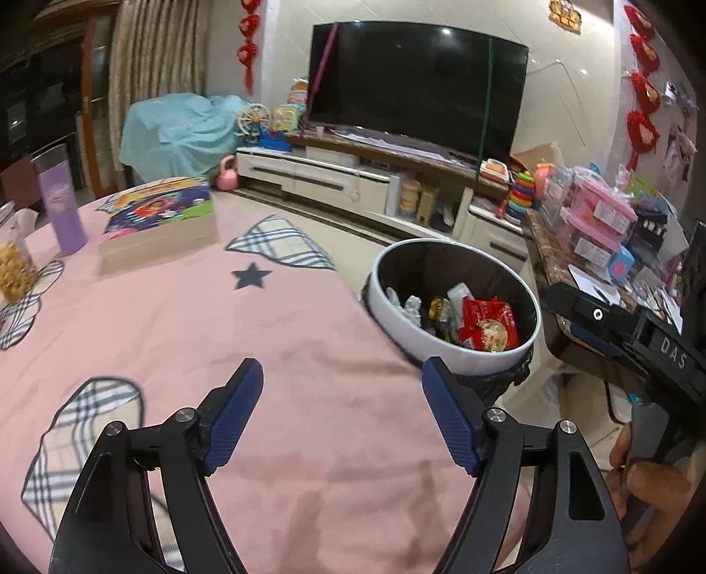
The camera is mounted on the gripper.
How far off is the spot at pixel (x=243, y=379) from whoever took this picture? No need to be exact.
Somewhere near 10 cm.

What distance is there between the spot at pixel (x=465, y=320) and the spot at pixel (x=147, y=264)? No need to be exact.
Close to 41 cm.

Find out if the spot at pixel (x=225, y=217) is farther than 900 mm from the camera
No

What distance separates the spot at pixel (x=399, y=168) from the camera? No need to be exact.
131 cm or so.

